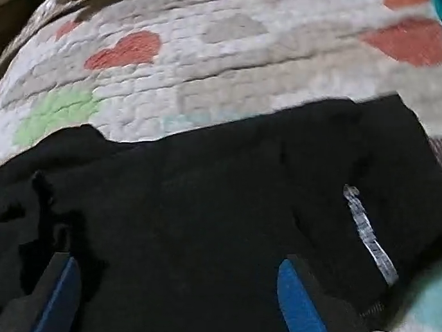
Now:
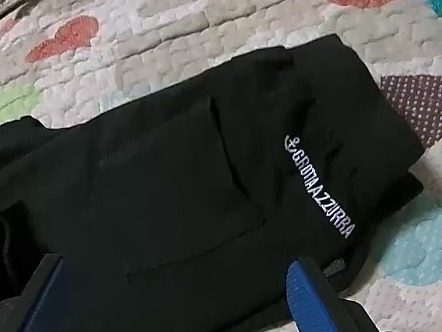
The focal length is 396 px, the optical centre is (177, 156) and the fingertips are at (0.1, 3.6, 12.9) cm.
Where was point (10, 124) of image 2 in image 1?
[71, 130]
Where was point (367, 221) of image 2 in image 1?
[409, 272]
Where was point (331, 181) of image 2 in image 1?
[383, 232]
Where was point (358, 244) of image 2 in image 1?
[397, 291]
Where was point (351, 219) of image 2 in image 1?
[396, 268]
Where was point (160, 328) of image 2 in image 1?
out of view
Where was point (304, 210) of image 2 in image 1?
[354, 254]
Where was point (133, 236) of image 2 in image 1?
[191, 258]
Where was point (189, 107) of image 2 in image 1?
[257, 145]
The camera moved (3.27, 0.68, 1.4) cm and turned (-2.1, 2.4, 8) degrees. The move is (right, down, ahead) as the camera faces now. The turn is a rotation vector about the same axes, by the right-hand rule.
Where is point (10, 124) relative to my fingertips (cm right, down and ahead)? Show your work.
Match in image 1: (71, 130)
Lens distortion: too large to triangulate
Depth by eye ≈ 31.4 cm
Right of the camera ≈ -14.2 cm
Down from the camera ≈ -2.7 cm
From the fingertips = (right, down, depth) - fingertips = (-14.2, -2.7, 31.4) - (0.1, 3.6, 12.9) = (-14.3, -6.3, 18.5) cm
Is that point where the fingertips would close? no
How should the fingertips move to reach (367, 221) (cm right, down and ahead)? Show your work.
Match in image 1: (409, 272)
Lens distortion: too large to triangulate
Depth by eye ≈ 18.2 cm
Right of the camera ≈ 9.6 cm
Down from the camera ≈ 3.3 cm
From the fingertips = (right, down, depth) - fingertips = (9.6, 3.3, 18.2) - (0.1, 3.6, 12.9) = (9.5, -0.3, 5.3) cm
Is that point where the fingertips would close? no
